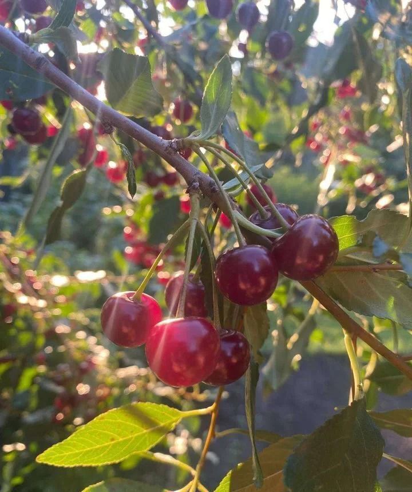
Need depth of the green leaf seen at 114,436 from the camera. No need to be exact.
The camera is 221 millimeters from the green leaf seen at 114,436.

Need depth of the cherry stem seen at 189,248 from the camera. No need to be exact.
The camera is 192 millimeters from the cherry stem seen at 189,248.

Need depth of the cherry seen at 182,350 from the camera. No need to be exact.
The camera is 189 millimeters from the cherry seen at 182,350.

Need depth of point 404,226 from the camera. No need to be exact.
The camera is 198 millimeters from point 404,226.

